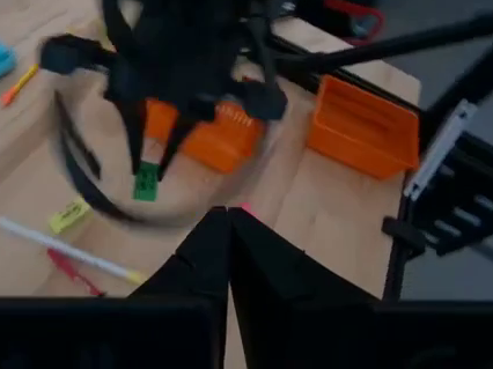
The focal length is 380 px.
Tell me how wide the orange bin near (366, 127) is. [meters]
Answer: 0.162 m or so.
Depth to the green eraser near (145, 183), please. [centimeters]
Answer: It's roughly 30.5 cm from the lens.
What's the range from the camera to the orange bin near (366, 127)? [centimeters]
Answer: About 59.8 cm.
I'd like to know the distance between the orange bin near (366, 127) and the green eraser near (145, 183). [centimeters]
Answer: Approximately 43.4 cm.
